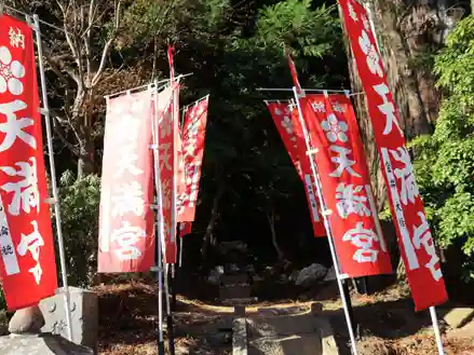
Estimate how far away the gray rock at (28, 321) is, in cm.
410.2
